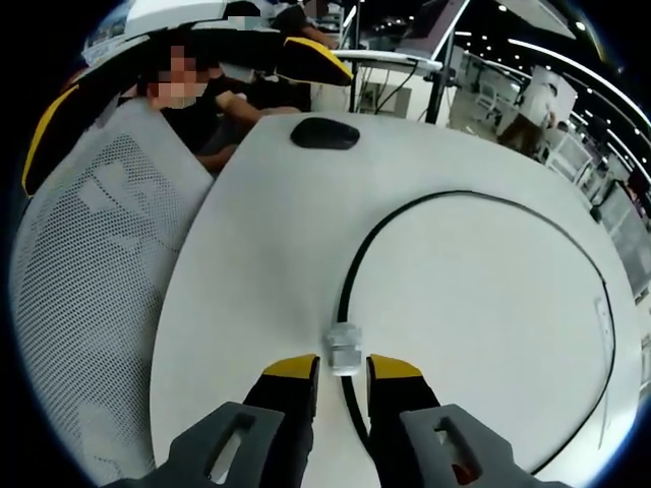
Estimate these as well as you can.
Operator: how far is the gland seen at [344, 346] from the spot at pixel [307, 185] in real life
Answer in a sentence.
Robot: The distance is about 0.172 m.
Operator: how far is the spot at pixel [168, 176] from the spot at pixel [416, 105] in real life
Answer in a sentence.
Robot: The distance is about 1.824 m.
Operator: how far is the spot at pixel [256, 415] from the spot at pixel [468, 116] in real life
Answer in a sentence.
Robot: The distance is about 4.803 m.
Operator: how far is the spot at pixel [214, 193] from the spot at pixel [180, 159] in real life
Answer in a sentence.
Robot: The distance is about 0.065 m.
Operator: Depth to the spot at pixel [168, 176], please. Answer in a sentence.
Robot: The camera is 0.177 m from the spot at pixel [168, 176].
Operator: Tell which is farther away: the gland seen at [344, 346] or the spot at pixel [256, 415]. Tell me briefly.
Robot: Looks like the gland seen at [344, 346].
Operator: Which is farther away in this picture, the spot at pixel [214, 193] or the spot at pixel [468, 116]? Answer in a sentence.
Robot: I'd go with the spot at pixel [468, 116].
